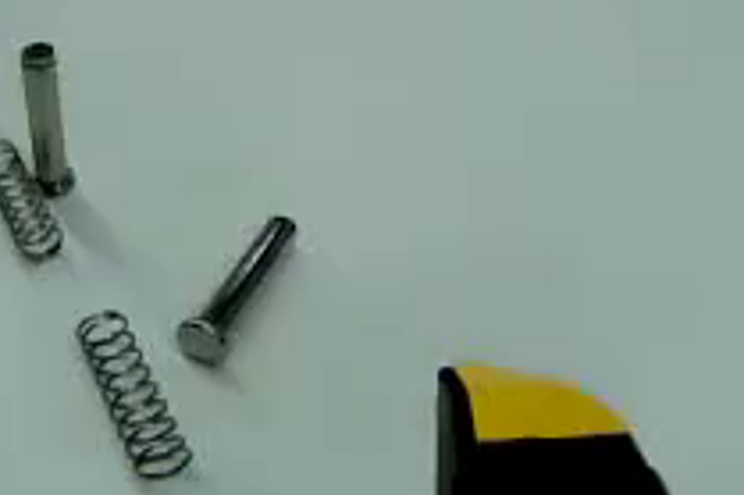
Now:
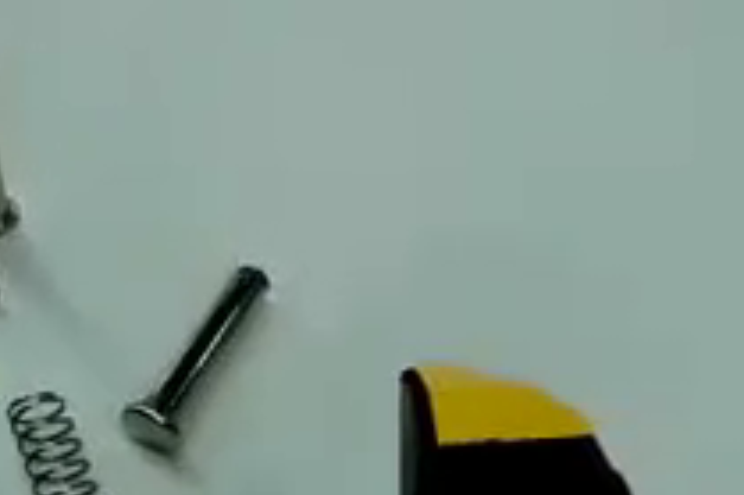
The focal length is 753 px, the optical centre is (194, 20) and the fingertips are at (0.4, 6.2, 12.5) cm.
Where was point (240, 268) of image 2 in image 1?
[273, 218]
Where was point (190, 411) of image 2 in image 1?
[237, 328]
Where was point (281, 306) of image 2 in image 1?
[309, 253]
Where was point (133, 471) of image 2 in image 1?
[188, 378]
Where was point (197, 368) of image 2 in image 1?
[242, 293]
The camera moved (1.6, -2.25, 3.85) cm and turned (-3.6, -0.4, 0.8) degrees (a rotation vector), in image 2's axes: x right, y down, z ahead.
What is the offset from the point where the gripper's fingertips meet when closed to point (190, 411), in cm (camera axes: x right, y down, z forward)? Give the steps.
Same point in image 1: (237, 328)
Lens distortion: too large to triangulate
Depth ≈ 17.7 cm
Right of the camera ≈ -0.1 cm
Down from the camera ≈ 10.2 cm
Offset = (right, down, depth) - fingertips = (-0.1, 10.2, 17.7) - (0.4, 6.2, 12.5) = (-0.5, 4.0, 5.2) cm
Is that point where the fingertips would close? no
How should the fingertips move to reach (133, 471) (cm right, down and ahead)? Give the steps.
Same point in image 1: (188, 378)
Lens distortion: too large to triangulate
Depth ≈ 16.1 cm
Right of the camera ≈ -1.5 cm
Down from the camera ≈ 11.1 cm
Offset = (right, down, depth) - fingertips = (-1.5, 11.1, 16.1) - (0.4, 6.2, 12.5) = (-1.9, 4.9, 3.6) cm
Is that point where the fingertips would close? no
